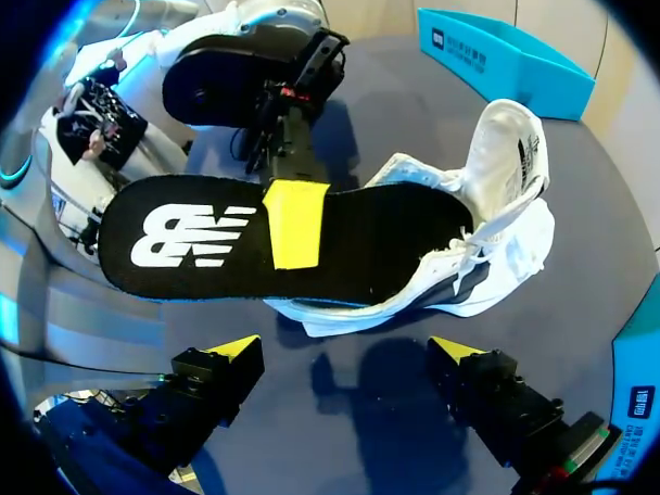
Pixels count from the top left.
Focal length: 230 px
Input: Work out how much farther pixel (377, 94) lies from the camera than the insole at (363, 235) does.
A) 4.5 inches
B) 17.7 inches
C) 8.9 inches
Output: C) 8.9 inches
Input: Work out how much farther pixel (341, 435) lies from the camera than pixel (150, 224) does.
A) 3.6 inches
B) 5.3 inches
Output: A) 3.6 inches
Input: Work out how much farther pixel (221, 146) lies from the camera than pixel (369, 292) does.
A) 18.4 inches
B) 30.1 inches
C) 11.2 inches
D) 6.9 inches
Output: C) 11.2 inches
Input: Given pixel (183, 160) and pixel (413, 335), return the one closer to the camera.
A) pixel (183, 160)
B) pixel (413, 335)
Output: B) pixel (413, 335)
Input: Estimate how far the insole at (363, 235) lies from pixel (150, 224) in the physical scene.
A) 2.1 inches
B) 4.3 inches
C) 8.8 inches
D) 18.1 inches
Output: B) 4.3 inches
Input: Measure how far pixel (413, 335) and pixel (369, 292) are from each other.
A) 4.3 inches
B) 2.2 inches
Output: A) 4.3 inches
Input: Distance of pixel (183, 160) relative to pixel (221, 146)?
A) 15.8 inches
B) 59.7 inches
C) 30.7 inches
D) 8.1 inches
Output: B) 59.7 inches
